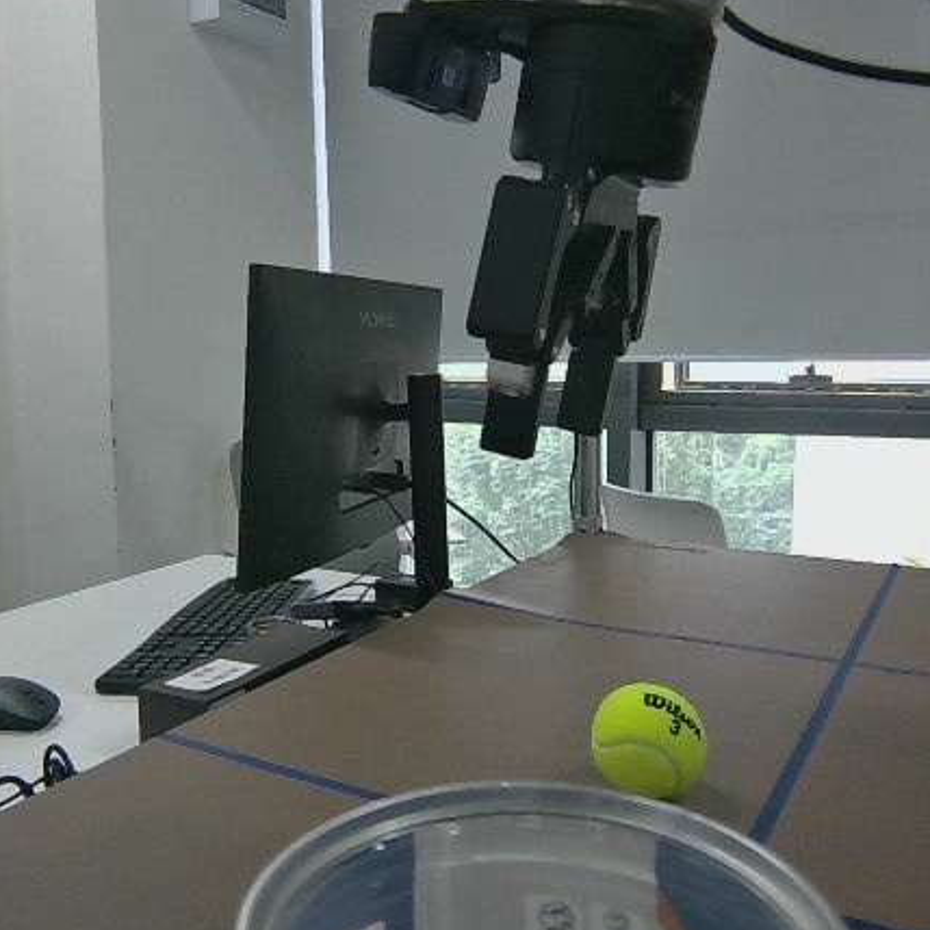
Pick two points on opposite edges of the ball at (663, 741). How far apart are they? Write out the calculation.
True span ≈ 6.6 cm
Edge pixels: (592, 741), (705, 741)
Apparent span = 705 - 592 = 113 px
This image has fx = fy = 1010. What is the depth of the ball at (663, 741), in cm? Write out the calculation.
Depth = focal length × true span / apparent span = 1010 × 6.6 / 113 = 59.0 cm
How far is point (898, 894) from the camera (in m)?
0.502
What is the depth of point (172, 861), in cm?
54.2
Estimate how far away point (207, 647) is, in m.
1.167
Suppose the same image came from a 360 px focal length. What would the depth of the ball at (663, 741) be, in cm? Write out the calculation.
Depth = focal length × true span / apparent span = 360 × 6.6 / 113 = 21.0 cm
